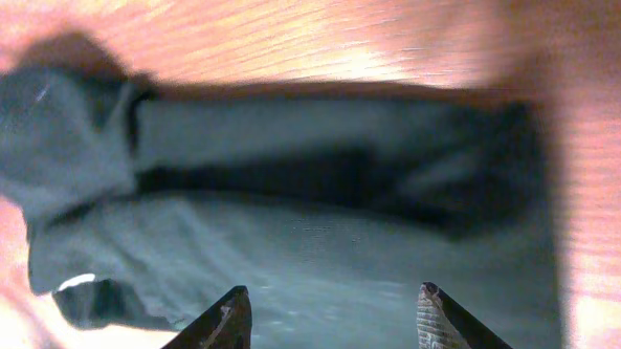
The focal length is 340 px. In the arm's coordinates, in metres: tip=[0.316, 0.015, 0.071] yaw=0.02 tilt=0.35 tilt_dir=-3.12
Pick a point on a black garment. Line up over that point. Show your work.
Black garment: at (329, 202)
Going straight down, the gripper lands at: (382, 209)
Gap right in the image ≈ -0.025 m
Gap up in the image ≈ -0.002 m
Image right, in the arm's axes = (cos(yaw), sin(yaw)) = (cos(0.02), sin(0.02)) = (1.000, 0.020)
Image up, in the arm's axes = (-sin(yaw), cos(yaw)) = (-0.020, 1.000)
Move = gap right × image right + gap up × image up = -0.025 × (1.000, 0.020) + (-0.002) × (-0.020, 1.000) = (-0.025, -0.003) m
New position = tip + move = (0.316, 0.015) + (-0.025, -0.003) = (0.291, 0.012) m
Distance to move = √((-0.025)² + (-0.003)²) = 0.025 m
Lined up already (within 0.02 m)? 0.025 ≥ 0.02, so no
